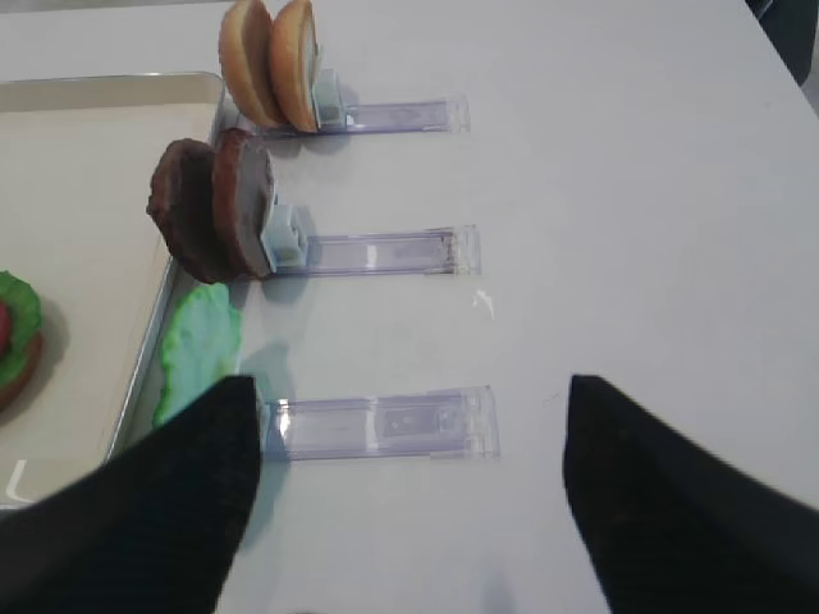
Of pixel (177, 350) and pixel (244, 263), pixel (177, 350) is higher.
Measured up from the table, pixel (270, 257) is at 21 mm.
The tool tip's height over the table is 212 mm.
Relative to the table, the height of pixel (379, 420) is 0 mm.
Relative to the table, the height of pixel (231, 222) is 75 mm.
